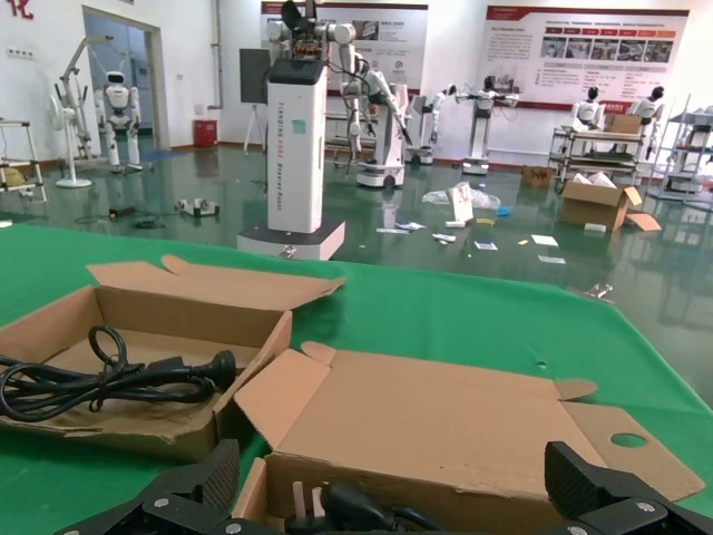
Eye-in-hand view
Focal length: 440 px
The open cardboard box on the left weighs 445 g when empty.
Identify the one closer to the camera: the spot @ [446, 424] or the spot at [451, 144].
spot @ [446, 424]
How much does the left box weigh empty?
The left box weighs 445 g when empty.
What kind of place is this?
A robotics lab or workshop
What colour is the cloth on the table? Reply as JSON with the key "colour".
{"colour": "green"}
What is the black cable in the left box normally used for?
Supplying electrical power to a device
